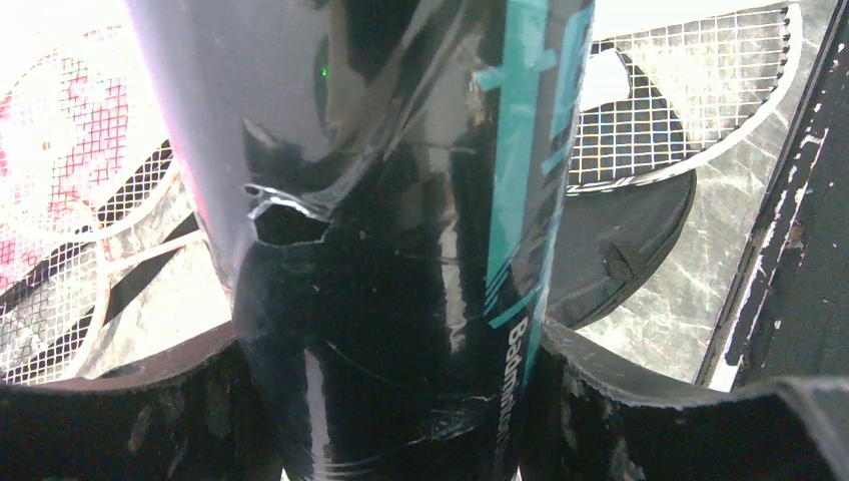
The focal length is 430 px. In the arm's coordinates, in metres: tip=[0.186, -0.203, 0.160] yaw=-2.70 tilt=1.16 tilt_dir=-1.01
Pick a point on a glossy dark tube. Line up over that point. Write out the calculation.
Glossy dark tube: at (369, 115)
Where the gripper would land: (405, 294)
Error right in the picture ≈ 0.027 m (as if seen from straight overhead; perspective puts the point's pixel left of the landing spot)
Error up in the picture ≈ 0.007 m
Picture right, in the arm's axes = (cos(yaw), sin(yaw)) = (cos(-2.70), sin(-2.70)) = (-0.904, -0.427)
Picture up, in the arm's axes = (-sin(yaw), cos(yaw)) = (0.427, -0.904)
Move = error right × picture right + error up × picture up = 0.027 × (-0.904, -0.427) + 0.007 × (0.427, -0.904) = (-0.021, -0.018) m
Goal = tip + move = (0.186, -0.203) + (-0.021, -0.018) = (0.165, -0.221) m
Distance to move = √((-0.021)² + (-0.018)²) = 0.028 m
Lined up before the move (within 0.02 m)? 0.028 ≥ 0.02, so no
